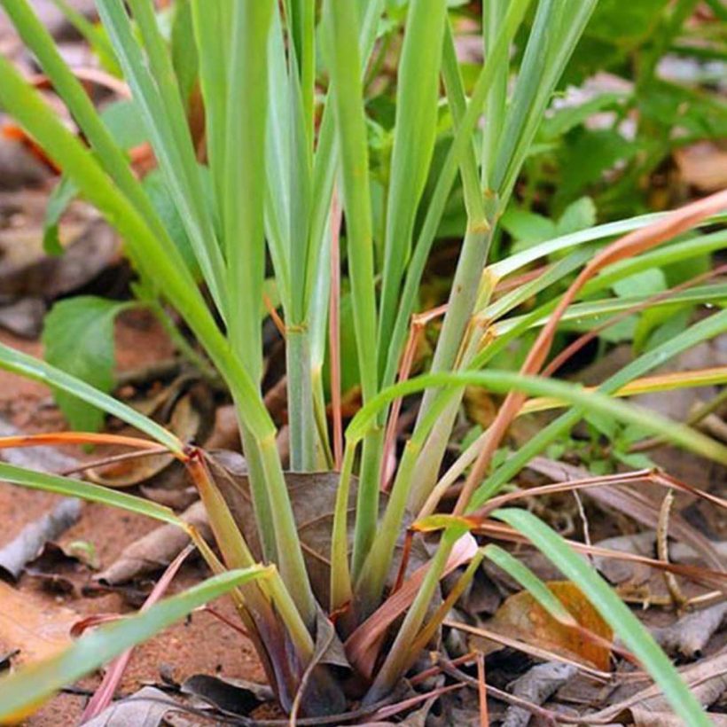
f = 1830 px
<question>whats closer to the camera the ground debris located at (154, 549) or the fallen leaf located at (179, 425)</question>
<answer>The ground debris</answer>
<question>Which one is more distant from the lens: the green stem located at (411, 622) or the serrated leaf located at (82, 352)?</question>
<answer>The serrated leaf</answer>
<question>Which of the brown leaf fragment located at (553, 629) and the surface at (245, 134) is at the front, depth-wise?</question>
<answer>The surface at (245, 134)</answer>
